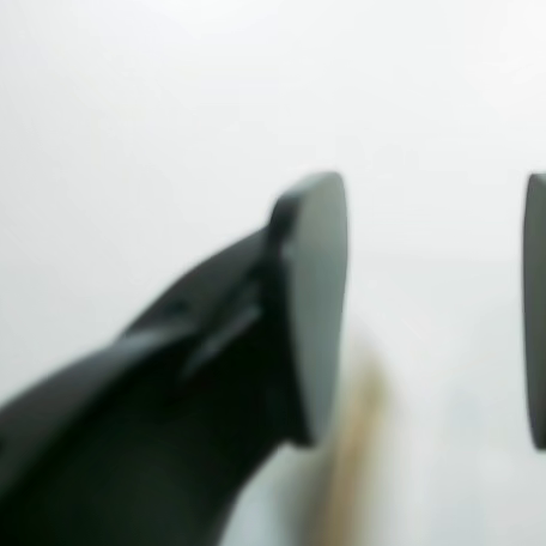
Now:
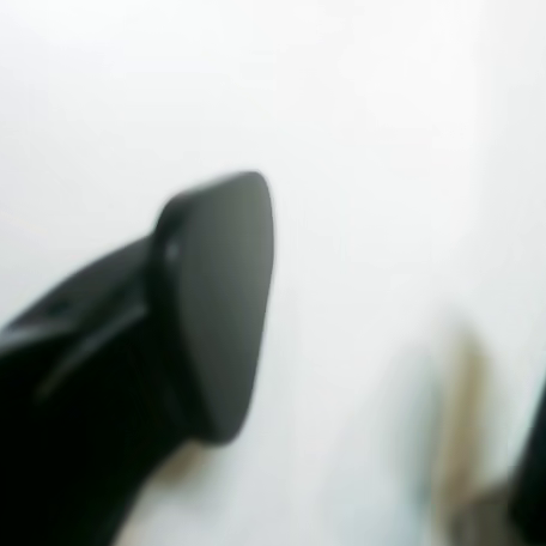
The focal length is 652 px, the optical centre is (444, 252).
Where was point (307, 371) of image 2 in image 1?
[508, 131]
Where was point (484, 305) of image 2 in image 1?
out of view
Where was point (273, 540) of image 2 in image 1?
[469, 252]
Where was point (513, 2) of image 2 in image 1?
out of view
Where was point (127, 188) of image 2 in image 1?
out of view
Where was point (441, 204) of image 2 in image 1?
out of view
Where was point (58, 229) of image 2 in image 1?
out of view
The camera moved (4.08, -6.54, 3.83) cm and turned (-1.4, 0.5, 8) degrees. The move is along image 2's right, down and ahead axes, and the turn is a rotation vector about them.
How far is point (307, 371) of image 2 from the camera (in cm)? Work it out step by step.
Match in image 1: (508, 131)
Lens distortion: small
Corrected for the turn = (508, 131) rotated by (1.4, -0.5, -8) degrees = (484, 107)
Shift in y = 107 − 371 = -264 px
Pixels from centre = 107 − 252 = -145 px
Depth = (focal length × move down − pixels from centre × move ahead) / shift = (652 × (-6.54) − (-145) × 3.83) / (-264) = (-4264.08 − (-555.35)) / (-264) = -3708.73 / (-264) = 14.0 cm
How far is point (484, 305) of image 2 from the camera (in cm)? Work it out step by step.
Match in image 1: out of view, so can't triangulate
Depth by eye ≈ 16.3 cm
